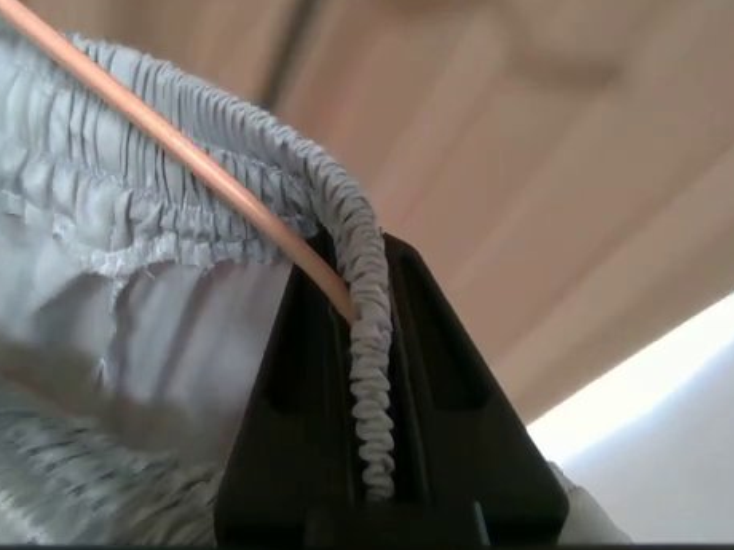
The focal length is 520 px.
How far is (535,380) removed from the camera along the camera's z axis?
98.8 cm

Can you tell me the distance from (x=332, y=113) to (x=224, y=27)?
0.174 meters

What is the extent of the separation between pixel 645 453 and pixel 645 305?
23.8cm

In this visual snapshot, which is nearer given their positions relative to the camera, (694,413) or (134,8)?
(134,8)

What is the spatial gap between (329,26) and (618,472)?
2.697ft

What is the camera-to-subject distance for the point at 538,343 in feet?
3.125

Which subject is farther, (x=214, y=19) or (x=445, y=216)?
(x=445, y=216)

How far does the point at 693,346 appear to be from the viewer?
825 millimetres

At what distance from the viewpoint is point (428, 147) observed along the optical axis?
2.467 feet

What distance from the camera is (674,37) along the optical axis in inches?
26.04

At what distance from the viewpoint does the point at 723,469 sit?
2.543 ft

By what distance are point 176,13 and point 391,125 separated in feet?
1.005

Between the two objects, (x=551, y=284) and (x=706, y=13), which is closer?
(x=706, y=13)

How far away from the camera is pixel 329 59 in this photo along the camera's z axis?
0.631m

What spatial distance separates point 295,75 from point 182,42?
142 mm

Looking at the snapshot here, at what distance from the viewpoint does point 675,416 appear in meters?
0.834

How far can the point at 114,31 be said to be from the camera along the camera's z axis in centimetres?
58.7

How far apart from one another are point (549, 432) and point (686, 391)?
0.252 metres

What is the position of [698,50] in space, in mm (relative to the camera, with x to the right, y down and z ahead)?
(405, -277, 670)

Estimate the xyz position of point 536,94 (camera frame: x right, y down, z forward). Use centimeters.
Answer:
(22.3, -23.9, 70.7)

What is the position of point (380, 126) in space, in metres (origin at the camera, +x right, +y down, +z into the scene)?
(0.017, -0.205, 0.720)
